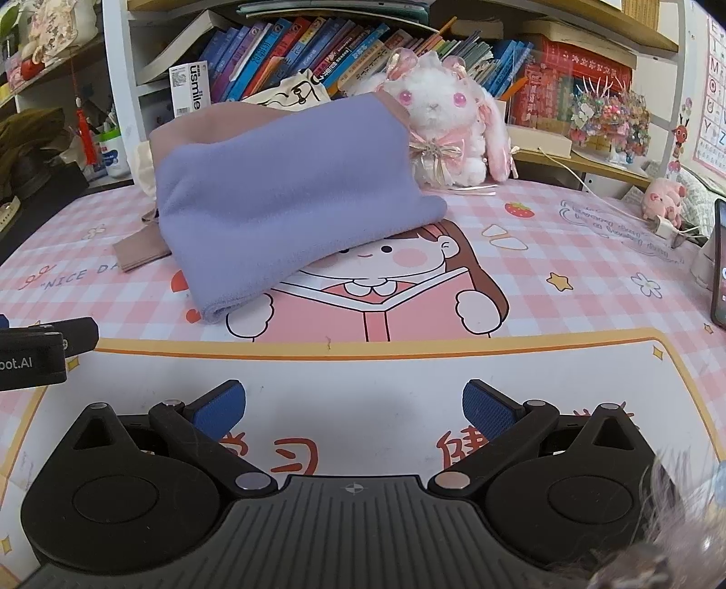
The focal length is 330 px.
<question>Which object, the spot at (149, 75) or the spot at (585, 405), has more distance to the camera?</question>
<answer>The spot at (149, 75).</answer>
<question>Has the spot at (251, 190) got more than 14 cm of space between it and the camera? Return a boolean.</question>
<answer>True</answer>
<question>What distance separates the spot at (343, 321) from the camera? Measure in cm.</question>
<answer>~22.6 cm.</answer>
